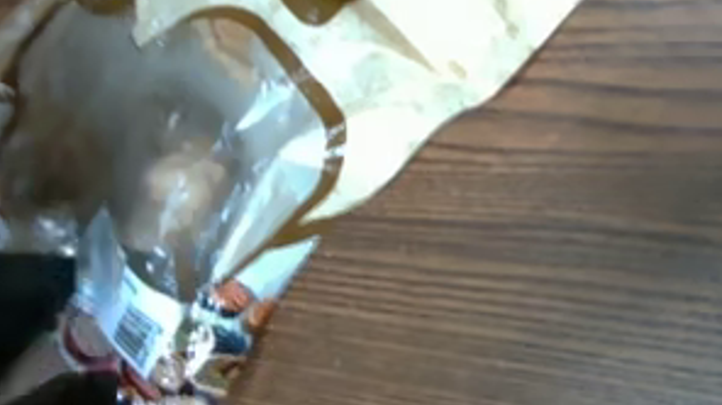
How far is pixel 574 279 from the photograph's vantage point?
219 mm

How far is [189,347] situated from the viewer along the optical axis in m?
0.265

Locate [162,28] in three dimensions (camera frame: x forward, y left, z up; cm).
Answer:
(23.9, 5.6, 5.1)

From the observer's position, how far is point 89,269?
263 millimetres

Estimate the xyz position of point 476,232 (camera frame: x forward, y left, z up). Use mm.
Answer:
(233, -35, -9)

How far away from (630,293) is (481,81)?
71 mm

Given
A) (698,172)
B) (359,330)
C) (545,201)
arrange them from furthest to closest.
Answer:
(359,330), (545,201), (698,172)

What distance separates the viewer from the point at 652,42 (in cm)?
19.1

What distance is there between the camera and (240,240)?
248mm

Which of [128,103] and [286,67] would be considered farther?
[128,103]

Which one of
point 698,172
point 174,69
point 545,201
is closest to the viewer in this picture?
point 698,172

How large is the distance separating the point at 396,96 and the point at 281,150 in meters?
0.037

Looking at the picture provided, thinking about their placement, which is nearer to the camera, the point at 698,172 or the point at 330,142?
the point at 698,172

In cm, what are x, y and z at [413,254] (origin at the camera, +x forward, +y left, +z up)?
(24.7, -1.7, -1.6)

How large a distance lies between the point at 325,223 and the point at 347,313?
0.032 meters

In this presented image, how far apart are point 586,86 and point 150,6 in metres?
0.129

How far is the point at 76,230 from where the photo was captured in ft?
0.859

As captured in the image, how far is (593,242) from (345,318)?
0.091 m

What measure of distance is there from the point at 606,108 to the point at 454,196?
0.054 m

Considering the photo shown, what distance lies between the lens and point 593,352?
22.2cm

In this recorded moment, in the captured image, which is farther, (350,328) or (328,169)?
(350,328)

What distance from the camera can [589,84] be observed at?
203mm

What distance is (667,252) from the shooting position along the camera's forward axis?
0.665ft
